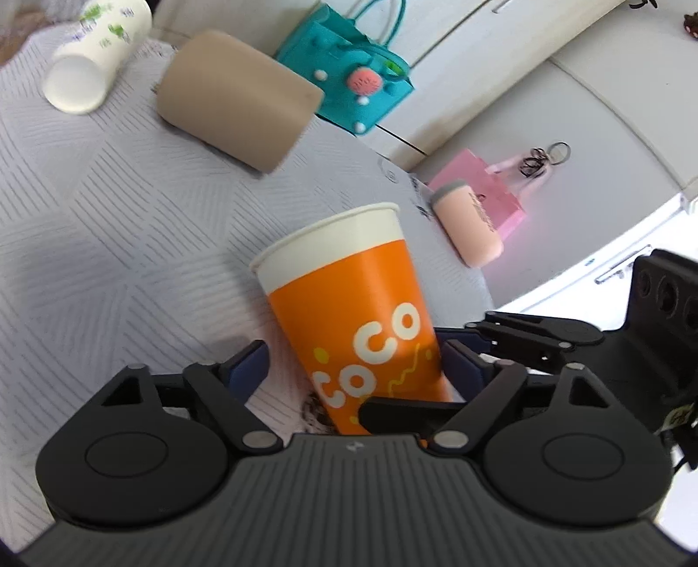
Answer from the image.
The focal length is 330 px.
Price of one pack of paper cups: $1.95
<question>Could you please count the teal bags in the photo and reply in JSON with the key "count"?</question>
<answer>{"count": 1}</answer>
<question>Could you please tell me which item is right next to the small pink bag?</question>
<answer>A pink cylindrical object is next to the pink bag.</answer>
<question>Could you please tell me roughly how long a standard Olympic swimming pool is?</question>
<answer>50 metres long.</answer>
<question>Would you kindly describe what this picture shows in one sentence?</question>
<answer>A black robotic gripper is around an orange and white cup on a grey patterned surface, with other cups and small bags in the background.</answer>
<question>Give me the depth of the grey patterned cloth near x=108, y=227.</question>
<answer>It's about 131mm away.</answer>
<question>Which sits further from the lens, the pink cylindrical case near x=466, y=227 or the pink bag near x=484, y=191?</question>
<answer>The farther one is the pink bag.</answer>
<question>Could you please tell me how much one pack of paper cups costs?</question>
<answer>It costs $1.95.</answer>
